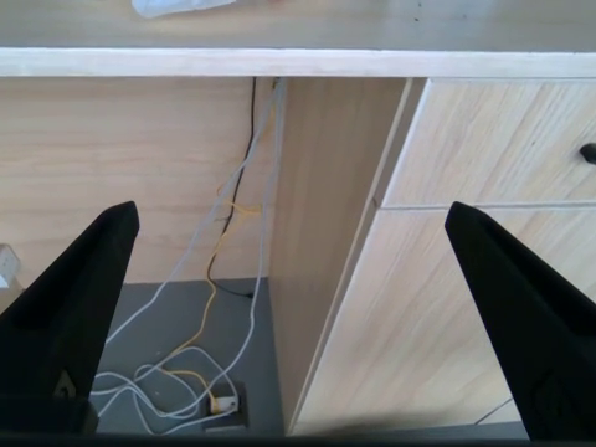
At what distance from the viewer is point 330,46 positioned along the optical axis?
0.275 metres

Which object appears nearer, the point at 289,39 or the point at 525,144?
the point at 289,39

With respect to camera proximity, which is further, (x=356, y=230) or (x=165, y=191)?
(x=165, y=191)

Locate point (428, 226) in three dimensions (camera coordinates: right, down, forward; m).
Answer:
(0.131, 0.004, 0.425)

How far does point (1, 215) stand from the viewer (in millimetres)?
943

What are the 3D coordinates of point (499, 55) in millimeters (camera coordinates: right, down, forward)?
(139, -117, 297)

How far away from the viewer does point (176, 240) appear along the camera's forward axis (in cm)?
108.5

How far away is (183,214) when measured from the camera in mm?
1019

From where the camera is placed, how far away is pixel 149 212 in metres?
1.004

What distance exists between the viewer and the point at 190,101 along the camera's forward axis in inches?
31.64

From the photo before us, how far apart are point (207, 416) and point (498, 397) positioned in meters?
0.659

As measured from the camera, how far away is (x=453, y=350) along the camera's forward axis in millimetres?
651

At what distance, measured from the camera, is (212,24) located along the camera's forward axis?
279mm

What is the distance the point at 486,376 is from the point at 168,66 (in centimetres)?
75.1

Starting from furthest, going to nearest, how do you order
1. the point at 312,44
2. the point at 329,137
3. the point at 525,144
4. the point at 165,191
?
the point at 165,191
the point at 329,137
the point at 525,144
the point at 312,44

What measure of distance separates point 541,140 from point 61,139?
2.794ft

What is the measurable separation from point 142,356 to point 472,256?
110.6 centimetres

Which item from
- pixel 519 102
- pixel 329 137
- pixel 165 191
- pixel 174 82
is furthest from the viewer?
pixel 165 191

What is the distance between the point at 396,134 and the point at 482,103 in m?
0.067

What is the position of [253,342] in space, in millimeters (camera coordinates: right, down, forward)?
(-124, 332, 1122)

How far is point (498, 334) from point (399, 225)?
12.40 inches

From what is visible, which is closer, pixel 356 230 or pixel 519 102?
pixel 519 102

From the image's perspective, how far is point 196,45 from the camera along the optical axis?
10.28 inches
